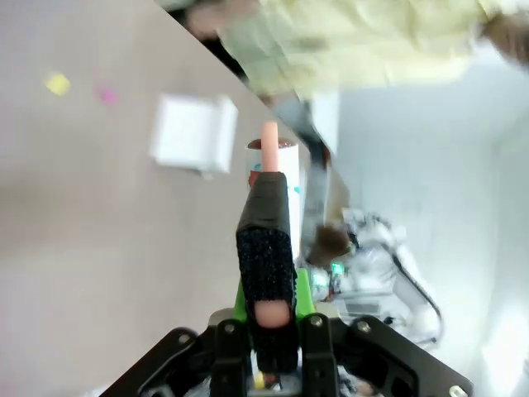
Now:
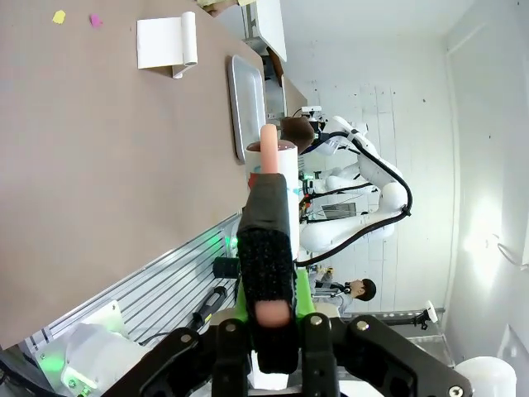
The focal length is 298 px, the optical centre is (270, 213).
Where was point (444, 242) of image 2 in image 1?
[464, 351]
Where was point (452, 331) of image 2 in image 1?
out of view
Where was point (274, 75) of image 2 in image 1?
[320, 160]
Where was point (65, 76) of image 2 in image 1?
[51, 163]
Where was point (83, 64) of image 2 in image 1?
[79, 149]
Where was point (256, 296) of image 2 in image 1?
on the gripper
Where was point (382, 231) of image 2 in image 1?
hidden
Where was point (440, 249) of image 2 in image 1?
[459, 358]
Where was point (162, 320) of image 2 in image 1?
out of view
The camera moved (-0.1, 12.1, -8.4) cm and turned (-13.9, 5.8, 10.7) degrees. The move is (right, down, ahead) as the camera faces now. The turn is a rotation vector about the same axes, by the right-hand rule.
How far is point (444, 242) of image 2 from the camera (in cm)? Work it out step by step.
In image 1: (464, 351)
Lens distortion: too large to triangulate
Estimated depth ≈ 355.9 cm
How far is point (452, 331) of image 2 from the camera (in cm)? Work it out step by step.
In image 1: out of view, so can't triangulate
Estimated depth ≈ 341.6 cm
